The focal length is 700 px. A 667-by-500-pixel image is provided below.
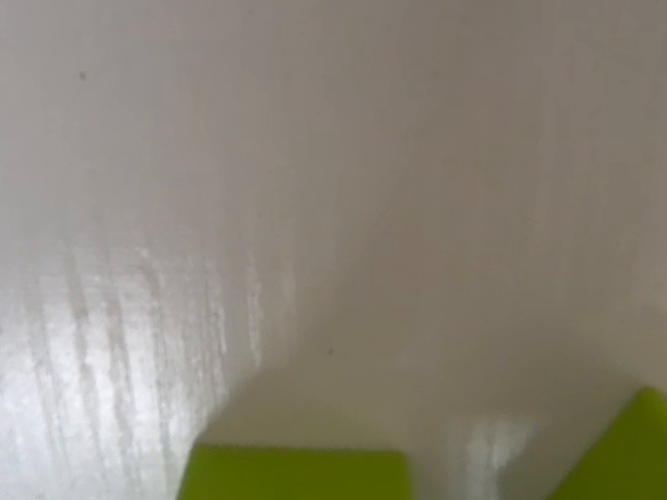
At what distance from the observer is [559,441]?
0.103 metres

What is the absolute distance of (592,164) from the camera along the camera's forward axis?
91 mm

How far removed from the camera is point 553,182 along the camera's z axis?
9.1 centimetres

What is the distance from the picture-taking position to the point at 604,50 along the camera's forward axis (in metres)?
0.086

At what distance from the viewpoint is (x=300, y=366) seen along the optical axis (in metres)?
0.098

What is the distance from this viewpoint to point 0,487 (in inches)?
4.05

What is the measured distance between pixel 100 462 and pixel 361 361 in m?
0.042

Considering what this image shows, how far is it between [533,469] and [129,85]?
7.5 cm

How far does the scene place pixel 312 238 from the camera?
3.63 inches

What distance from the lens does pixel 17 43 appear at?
0.081 m

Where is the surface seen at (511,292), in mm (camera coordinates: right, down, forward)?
(24, 5, 96)

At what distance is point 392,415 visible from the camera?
101 millimetres

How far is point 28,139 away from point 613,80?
2.84 inches

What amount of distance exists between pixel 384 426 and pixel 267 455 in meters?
0.017

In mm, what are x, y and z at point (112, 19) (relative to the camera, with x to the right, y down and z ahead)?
(-26, -26, 81)

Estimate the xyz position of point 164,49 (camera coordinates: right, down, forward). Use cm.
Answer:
(-2.0, -2.2, 8.3)

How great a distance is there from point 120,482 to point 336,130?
0.059m
